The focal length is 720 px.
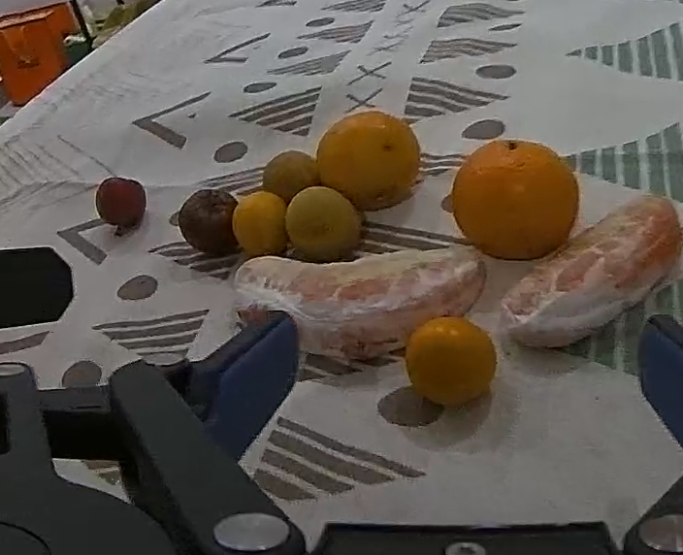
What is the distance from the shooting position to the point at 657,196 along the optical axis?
217mm

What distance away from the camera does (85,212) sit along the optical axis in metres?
0.34

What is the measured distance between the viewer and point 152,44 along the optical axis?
507mm

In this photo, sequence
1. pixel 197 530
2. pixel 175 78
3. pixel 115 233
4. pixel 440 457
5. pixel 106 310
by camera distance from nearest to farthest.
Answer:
1. pixel 197 530
2. pixel 440 457
3. pixel 106 310
4. pixel 115 233
5. pixel 175 78

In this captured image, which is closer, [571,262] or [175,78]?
[571,262]

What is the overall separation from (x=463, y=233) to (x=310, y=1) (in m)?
0.29

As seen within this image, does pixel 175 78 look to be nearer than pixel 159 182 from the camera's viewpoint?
No

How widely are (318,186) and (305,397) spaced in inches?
3.77

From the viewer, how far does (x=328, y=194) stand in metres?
0.26

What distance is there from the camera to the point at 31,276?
0.537ft

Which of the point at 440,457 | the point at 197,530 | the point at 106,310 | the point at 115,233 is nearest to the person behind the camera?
the point at 197,530

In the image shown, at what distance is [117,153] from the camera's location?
1.241ft

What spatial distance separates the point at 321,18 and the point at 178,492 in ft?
1.37

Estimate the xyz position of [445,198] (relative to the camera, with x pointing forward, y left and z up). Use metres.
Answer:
(0.276, -0.040, 0.030)

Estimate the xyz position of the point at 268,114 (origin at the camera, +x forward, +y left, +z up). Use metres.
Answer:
(0.357, 0.038, 0.081)

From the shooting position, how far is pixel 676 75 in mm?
287

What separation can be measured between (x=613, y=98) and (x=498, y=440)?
0.17m

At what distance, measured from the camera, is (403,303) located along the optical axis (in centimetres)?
21.6

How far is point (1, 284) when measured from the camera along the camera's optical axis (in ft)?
0.51

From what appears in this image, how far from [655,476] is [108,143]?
328 mm

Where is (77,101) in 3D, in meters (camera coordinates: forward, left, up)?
(0.456, 0.181, 0.110)

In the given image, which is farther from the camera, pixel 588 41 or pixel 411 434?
pixel 588 41

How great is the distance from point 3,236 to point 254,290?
0.18m
